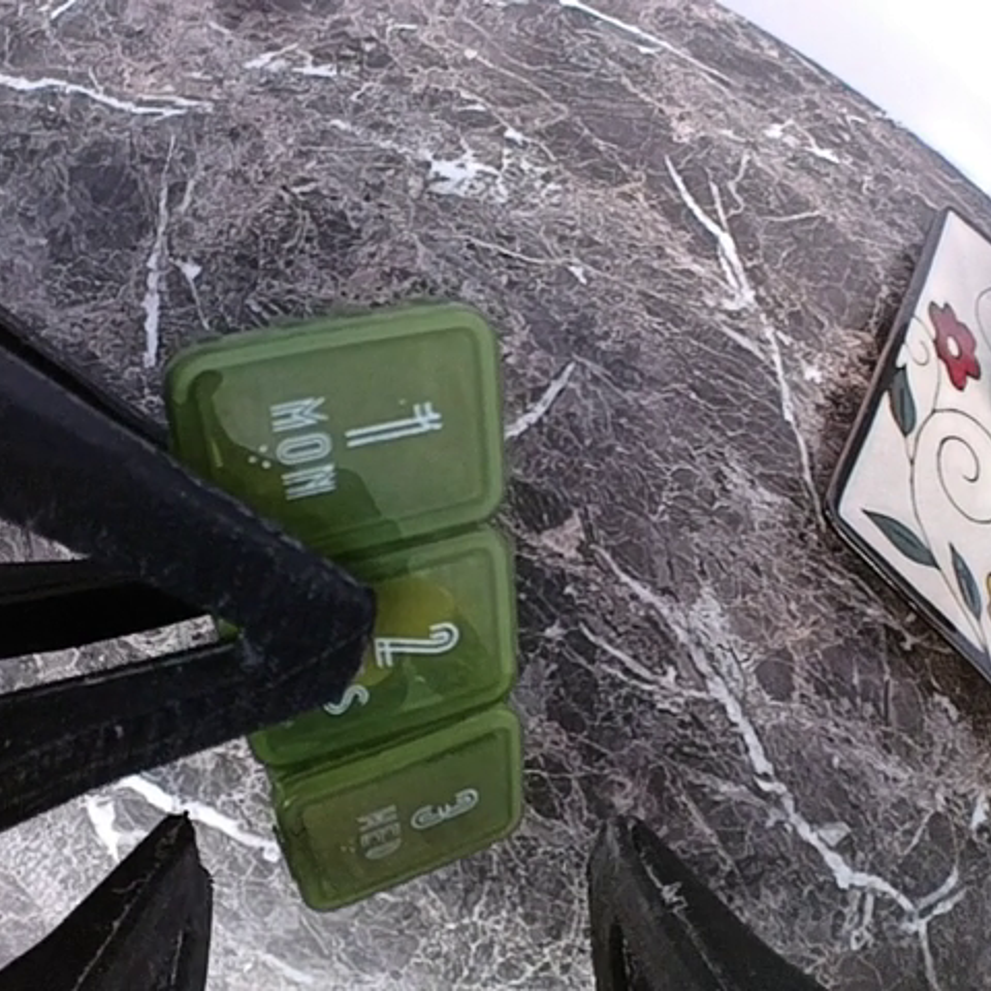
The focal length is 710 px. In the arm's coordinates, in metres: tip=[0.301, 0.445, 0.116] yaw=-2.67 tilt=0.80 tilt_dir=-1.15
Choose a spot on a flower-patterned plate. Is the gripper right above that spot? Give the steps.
Flower-patterned plate: pixel (969, 527)
Spot straight below the gripper: (403, 852)
Offset right in the image: about 0.221 m
Offset up in the image: about 0.077 m
Image right, in the arm's axes = (cos(yaw), sin(yaw)) = (cos(-2.67), sin(-2.67)) = (-0.891, -0.454)
Image up, in the arm's axes = (-sin(yaw), cos(yaw)) = (0.454, -0.891)
Move = offset right * image right + offset up * image up = 0.221 * (-0.891, -0.454) + 0.077 * (0.454, -0.891) = (-0.162, -0.169) m
Target = tip + move = (0.301, 0.445) + (-0.162, -0.169) = (0.139, 0.276) m
Length of the move = sqrt((-0.162)^2 + (-0.169)^2) = 0.234 m
Lined up (within 0.02 m)? 0.234 >= 0.02, so no
